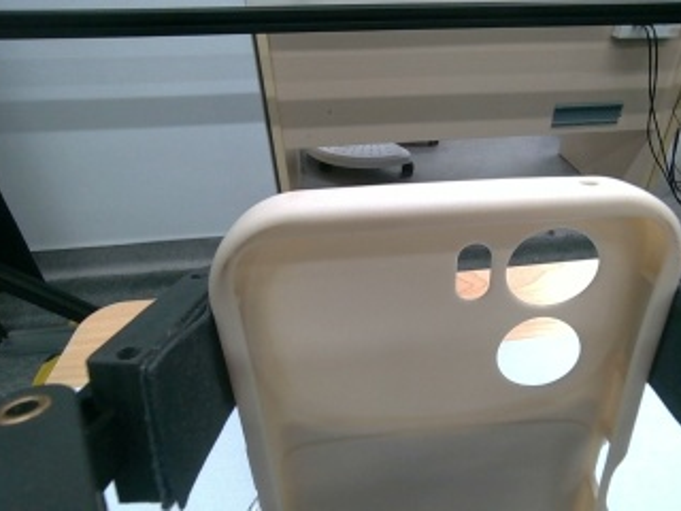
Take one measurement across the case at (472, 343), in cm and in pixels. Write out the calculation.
Actual size ~ 7.7 cm
Edge pixels: (222, 343), (656, 343)
Size in the image = 656 - 222 = 434 px
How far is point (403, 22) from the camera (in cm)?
84.2
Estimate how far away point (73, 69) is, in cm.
106.9
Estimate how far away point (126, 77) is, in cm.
109.6
